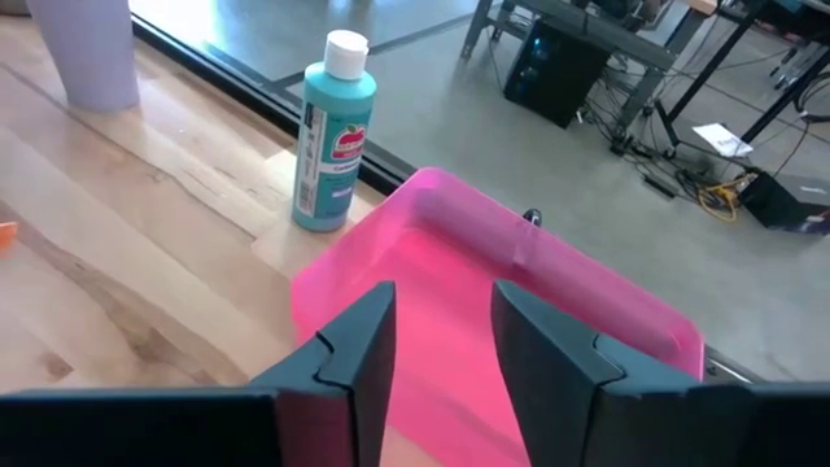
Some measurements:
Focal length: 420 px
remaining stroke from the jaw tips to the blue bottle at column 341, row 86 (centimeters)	20.0
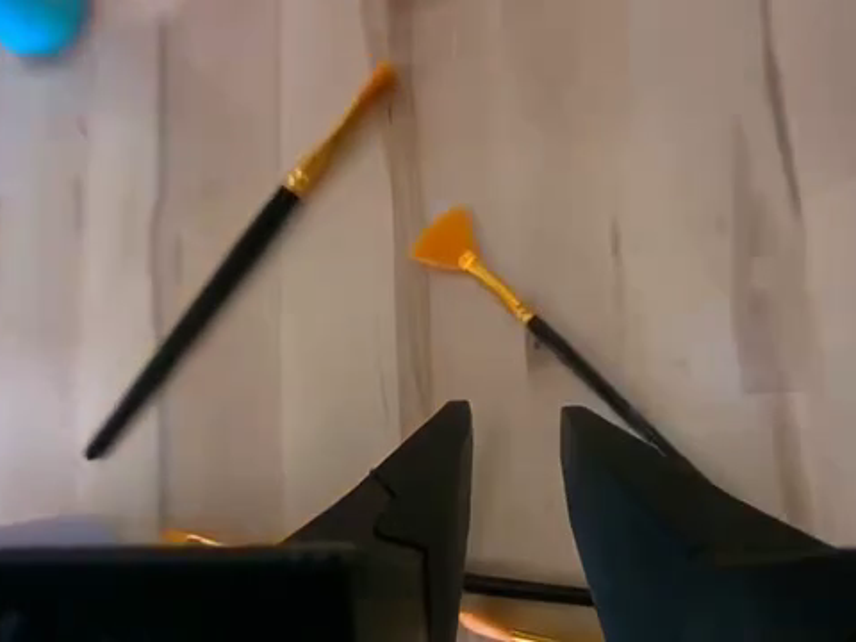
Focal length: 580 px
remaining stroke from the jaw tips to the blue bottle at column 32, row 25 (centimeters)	16.9
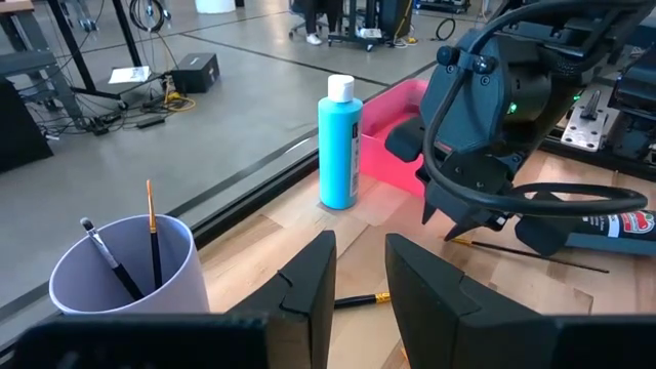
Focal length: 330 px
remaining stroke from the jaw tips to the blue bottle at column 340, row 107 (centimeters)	26.6
